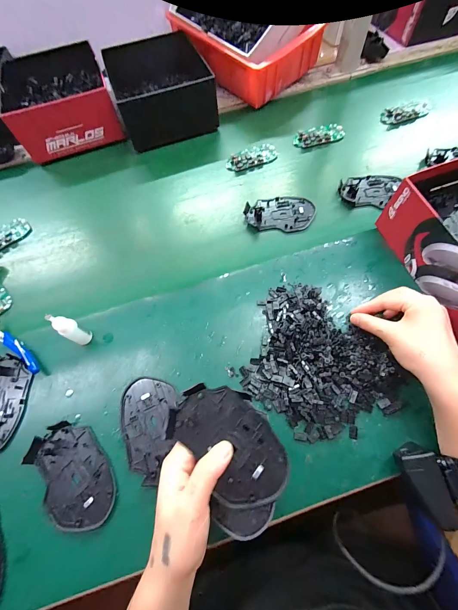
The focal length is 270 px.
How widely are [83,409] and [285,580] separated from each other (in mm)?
323

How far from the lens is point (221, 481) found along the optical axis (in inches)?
9.11

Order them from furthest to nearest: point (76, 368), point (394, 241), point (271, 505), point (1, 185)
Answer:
point (1, 185) → point (394, 241) → point (76, 368) → point (271, 505)

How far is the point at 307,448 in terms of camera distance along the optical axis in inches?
11.84

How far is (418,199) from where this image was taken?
330 millimetres

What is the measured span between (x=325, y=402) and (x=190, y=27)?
0.755 m

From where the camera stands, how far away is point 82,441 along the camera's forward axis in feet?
1.035

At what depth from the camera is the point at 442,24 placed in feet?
2.027

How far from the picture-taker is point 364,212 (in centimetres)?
44.7

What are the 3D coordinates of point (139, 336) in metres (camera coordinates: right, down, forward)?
(-0.123, 0.043, 0.366)

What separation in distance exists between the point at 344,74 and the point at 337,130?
0.198 metres

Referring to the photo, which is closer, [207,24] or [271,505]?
[271,505]

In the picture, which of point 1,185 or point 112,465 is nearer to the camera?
point 112,465

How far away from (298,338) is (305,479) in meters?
0.156

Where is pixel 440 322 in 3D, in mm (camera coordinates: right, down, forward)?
(222, 19, 278)

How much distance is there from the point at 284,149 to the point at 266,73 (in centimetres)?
15.6

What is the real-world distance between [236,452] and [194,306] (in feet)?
0.672

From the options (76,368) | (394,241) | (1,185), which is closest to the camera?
(76,368)

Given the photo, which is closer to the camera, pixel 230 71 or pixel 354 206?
pixel 354 206

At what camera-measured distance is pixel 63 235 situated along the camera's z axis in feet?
1.520

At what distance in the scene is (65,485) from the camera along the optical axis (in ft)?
0.974

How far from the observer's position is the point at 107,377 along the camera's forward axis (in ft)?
1.136

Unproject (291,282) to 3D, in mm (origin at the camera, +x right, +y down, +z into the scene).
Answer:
(90, -32, 384)
